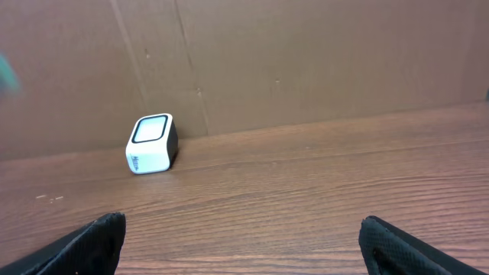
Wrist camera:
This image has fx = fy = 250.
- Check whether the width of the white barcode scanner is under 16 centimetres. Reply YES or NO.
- YES.
